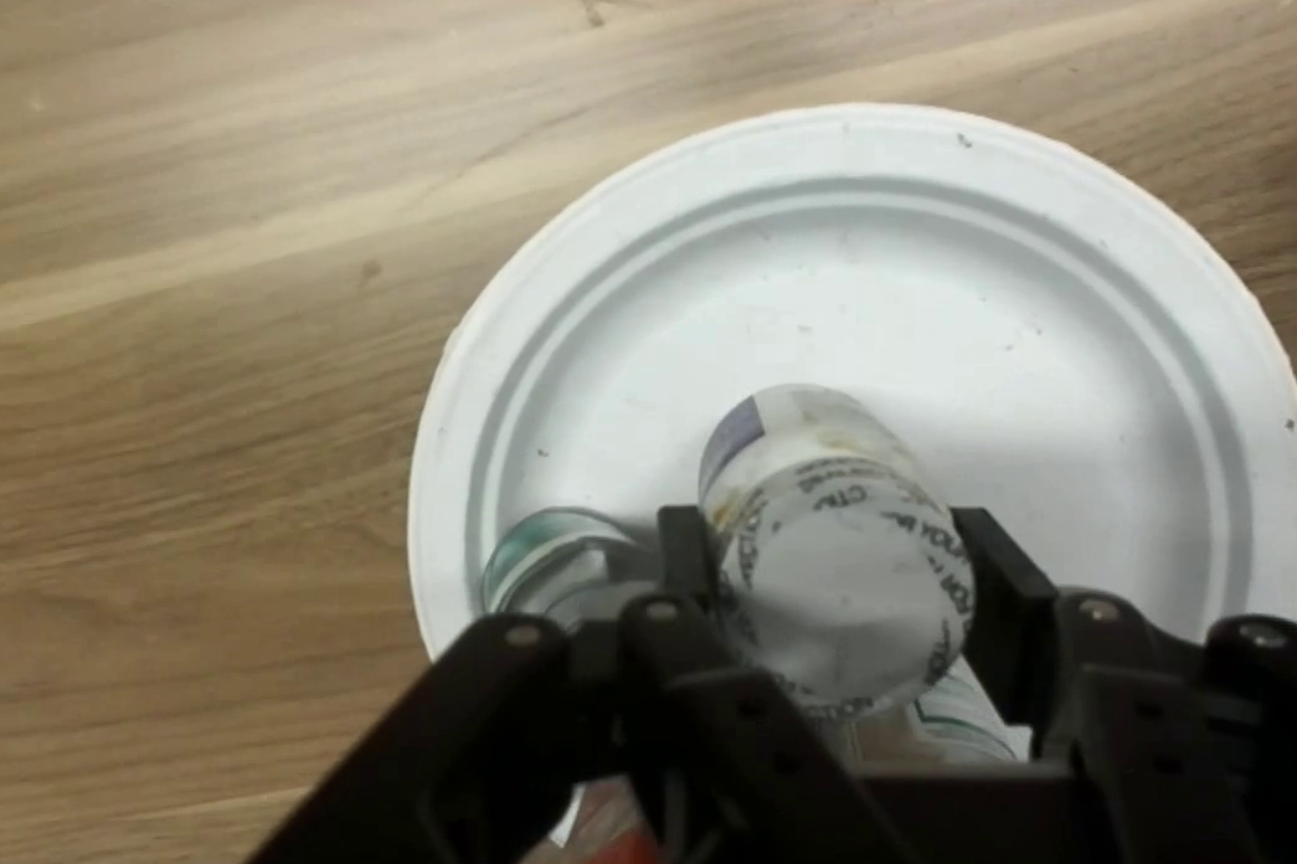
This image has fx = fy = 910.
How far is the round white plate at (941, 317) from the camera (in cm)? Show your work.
True span: about 19.8 cm
Edges: (433, 383), (1291, 366)
Span in pixels = sqrt((1291 - 433)^2 + (383 - 366)^2) = 858 px
Depth = focal length * true span / span in pixels = 910 * 19.8 / 858 = 21.0 cm
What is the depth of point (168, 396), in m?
0.26
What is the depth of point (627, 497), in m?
0.25
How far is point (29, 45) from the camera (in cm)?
24.4
